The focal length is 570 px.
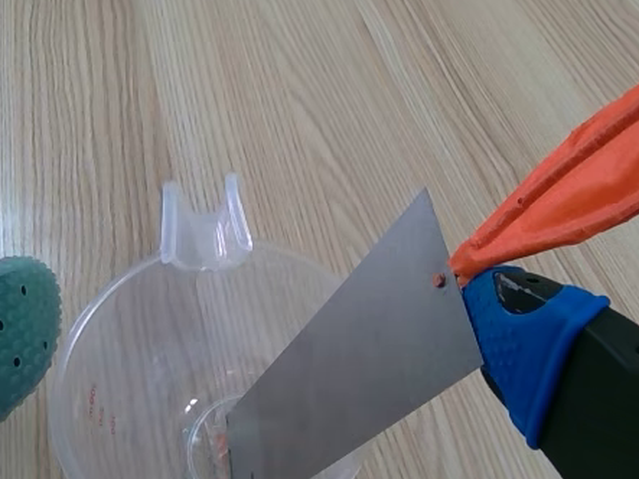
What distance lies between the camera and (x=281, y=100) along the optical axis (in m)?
0.34

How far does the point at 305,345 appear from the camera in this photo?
0.17 meters

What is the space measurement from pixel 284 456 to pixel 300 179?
6.30 inches

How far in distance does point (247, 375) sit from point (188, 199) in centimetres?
10.3

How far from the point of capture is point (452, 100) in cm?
34.2

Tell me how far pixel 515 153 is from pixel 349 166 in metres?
0.09

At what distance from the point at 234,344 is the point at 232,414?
3.6 centimetres

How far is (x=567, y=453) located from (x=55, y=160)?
0.30 meters

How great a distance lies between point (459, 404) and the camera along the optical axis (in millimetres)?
242

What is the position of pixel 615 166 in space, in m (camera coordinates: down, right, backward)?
(-0.012, 0.048, -0.091)

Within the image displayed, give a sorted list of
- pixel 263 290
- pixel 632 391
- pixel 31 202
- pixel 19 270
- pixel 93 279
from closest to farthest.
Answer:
pixel 632 391, pixel 19 270, pixel 263 290, pixel 93 279, pixel 31 202

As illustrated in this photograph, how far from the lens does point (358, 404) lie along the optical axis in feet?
0.48

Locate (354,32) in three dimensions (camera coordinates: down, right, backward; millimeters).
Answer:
(-134, 22, -374)

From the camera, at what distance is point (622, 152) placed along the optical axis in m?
0.09

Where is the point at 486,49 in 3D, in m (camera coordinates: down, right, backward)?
(-0.121, 0.107, -0.367)

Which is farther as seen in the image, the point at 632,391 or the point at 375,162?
the point at 375,162

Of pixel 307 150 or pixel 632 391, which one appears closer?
pixel 632 391

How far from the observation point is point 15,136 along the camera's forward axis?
0.32 m

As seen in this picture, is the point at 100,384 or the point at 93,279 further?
the point at 93,279

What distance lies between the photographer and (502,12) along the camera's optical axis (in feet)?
1.27

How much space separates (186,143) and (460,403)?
0.20 metres

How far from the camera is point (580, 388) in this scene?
8.7 centimetres

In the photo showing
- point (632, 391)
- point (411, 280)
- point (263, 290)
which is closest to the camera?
point (632, 391)
